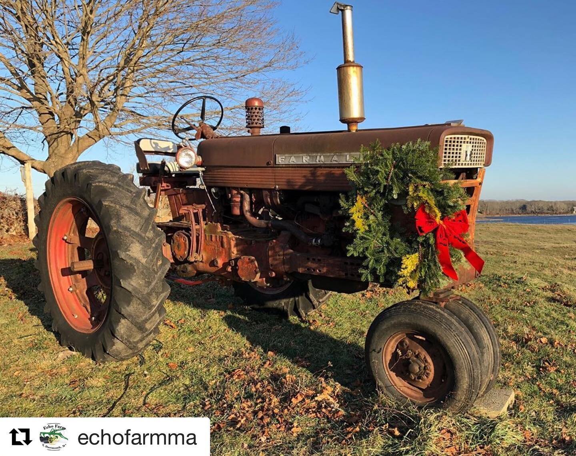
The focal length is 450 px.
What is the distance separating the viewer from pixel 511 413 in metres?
2.86

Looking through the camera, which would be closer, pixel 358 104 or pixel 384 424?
pixel 384 424

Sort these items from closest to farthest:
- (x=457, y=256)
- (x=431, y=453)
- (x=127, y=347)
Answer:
1. (x=431, y=453)
2. (x=457, y=256)
3. (x=127, y=347)

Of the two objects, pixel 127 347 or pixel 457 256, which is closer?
pixel 457 256

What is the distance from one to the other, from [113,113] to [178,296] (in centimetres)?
566

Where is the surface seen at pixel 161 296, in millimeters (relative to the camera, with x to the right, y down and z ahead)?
(-933, 506, 3338)

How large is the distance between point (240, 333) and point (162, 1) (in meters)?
7.24

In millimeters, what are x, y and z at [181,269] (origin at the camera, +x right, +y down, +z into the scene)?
(-1019, 402, 4316)

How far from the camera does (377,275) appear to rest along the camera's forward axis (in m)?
2.96

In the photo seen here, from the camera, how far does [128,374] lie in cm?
343

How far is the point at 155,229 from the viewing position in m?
3.41

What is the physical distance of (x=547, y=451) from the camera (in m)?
2.43

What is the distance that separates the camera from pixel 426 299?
298cm

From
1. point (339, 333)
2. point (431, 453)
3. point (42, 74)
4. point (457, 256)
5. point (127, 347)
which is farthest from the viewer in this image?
point (42, 74)

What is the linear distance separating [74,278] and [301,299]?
2.20 meters

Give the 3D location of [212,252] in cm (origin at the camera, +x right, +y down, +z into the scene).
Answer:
(-69, 23, 415)

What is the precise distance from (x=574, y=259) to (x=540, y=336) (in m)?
5.77

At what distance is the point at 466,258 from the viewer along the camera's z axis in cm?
290

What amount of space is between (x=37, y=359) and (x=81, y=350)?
360 millimetres

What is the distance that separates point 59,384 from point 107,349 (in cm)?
39

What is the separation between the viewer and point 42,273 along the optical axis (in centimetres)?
416

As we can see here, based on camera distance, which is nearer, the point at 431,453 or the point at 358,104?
the point at 431,453

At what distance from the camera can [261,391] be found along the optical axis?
3.14 meters
